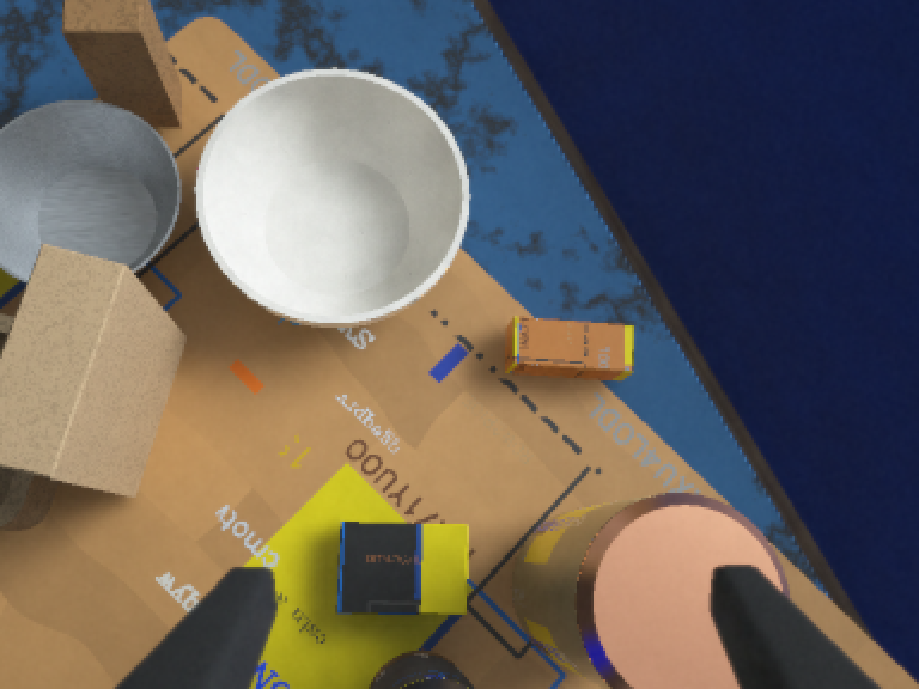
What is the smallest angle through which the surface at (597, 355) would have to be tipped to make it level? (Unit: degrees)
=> 1°.
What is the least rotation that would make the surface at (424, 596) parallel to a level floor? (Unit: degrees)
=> 0°.
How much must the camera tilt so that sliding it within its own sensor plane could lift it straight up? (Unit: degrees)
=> 75°.
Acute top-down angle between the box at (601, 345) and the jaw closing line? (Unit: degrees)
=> 3°.
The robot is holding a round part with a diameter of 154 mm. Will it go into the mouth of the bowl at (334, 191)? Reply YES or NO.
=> NO.
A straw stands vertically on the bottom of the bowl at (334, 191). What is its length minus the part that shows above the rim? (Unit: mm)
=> 39 mm.
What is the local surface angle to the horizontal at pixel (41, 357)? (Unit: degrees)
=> 0°.
